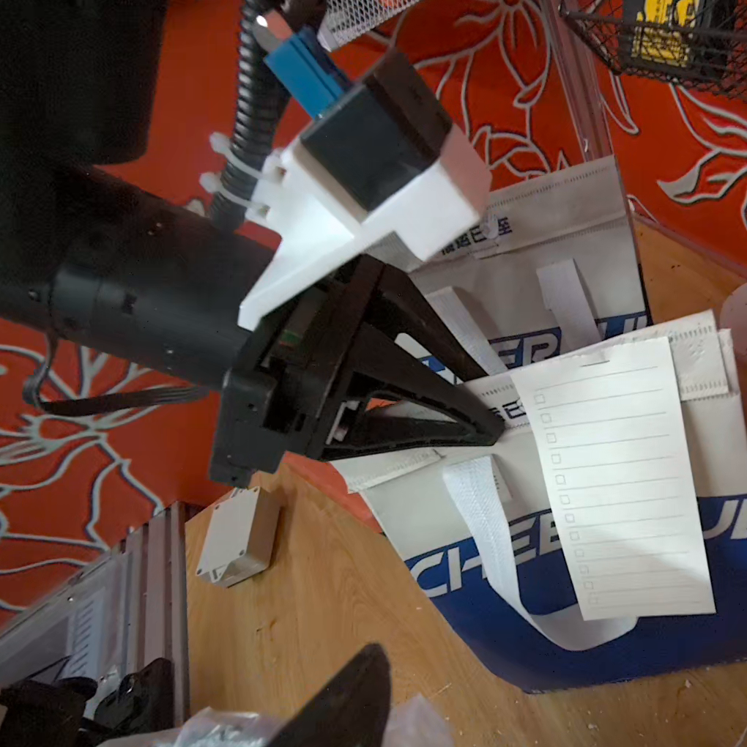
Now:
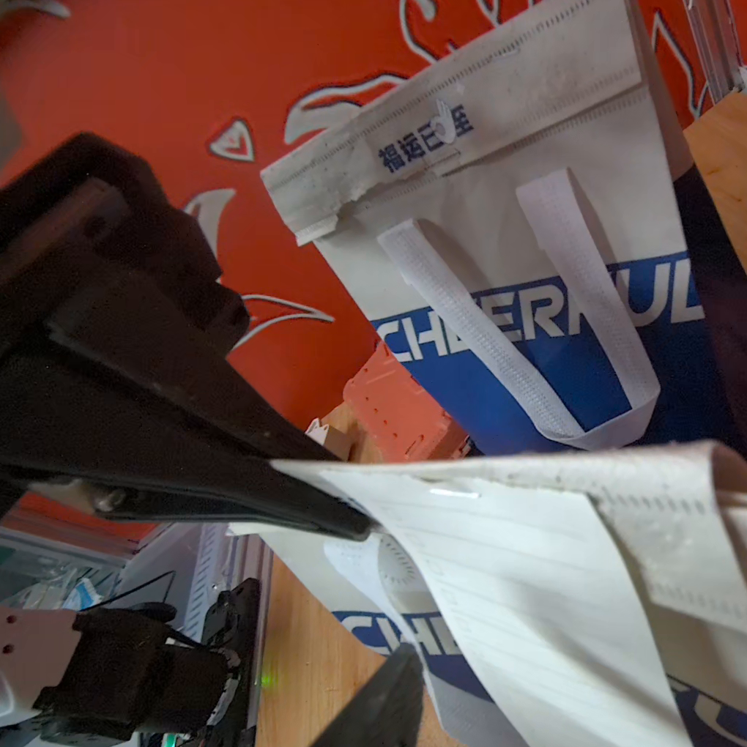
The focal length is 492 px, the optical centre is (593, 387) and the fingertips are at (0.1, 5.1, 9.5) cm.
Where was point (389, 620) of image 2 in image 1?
[470, 543]
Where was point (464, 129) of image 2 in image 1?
[505, 231]
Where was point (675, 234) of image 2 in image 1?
[638, 301]
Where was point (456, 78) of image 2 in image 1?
[505, 202]
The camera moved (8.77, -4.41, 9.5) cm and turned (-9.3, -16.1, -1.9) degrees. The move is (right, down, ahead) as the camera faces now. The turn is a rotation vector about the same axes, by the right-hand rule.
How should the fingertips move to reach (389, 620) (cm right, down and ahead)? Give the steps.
Match in image 1: (470, 543)
Lens distortion: small
Corrected for the turn = (470, 543) rotated by (9.3, 16.1, 1.9) degrees = (609, 453)
Parallax in x = 609 − 389 = 220 px
Pixels from centre = 609 − 593 = 16 px
Depth = (focal length × move right − pixels from centre × move ahead) ÷ parallax = (492 × 8.77 − 16 × 9.5) ÷ 220 = (4314.84 − 152) ÷ 220 = 4162.84 ÷ 220 = 18.9 cm
Right of the camera ≈ -7.8 cm
Down from the camera ≈ 8.4 cm
Offset = (right, down, depth) − fingertips = (-7.8, 8.4, 18.9) − (0.1, 5.1, 9.5) = (-7.9, 3.3, 9.4) cm
If I closed now, would that point be between the fingertips? no
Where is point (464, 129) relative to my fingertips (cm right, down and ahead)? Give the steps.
Match in image 1: (505, 231)
Lens distortion: small
Corrected for the turn = (505, 231) rotated by (9.3, 16.1, 1.9) degrees = (650, 138)
Parallax in x = 650 − 464 = 186 px
Pixels from centre = 650 − 593 = 57 px
Depth = (focal length × move right − pixels from centre × move ahead) ÷ parallax = (492 × 8.77 − 57 × 9.5) ÷ 186 = (4314.84 − 541.5) ÷ 186 = 3773.34 ÷ 186 = 20.3 cm
Right of the camera ≈ -5.3 cm
Down from the camera ≈ -9.9 cm
Offset = (right, down, depth) − fingertips = (-5.3, -9.9, 20.3) − (0.1, 5.1, 9.5) = (-5.4, -15.0, 10.8) cm
If I closed now, would that point be between the fingertips? no
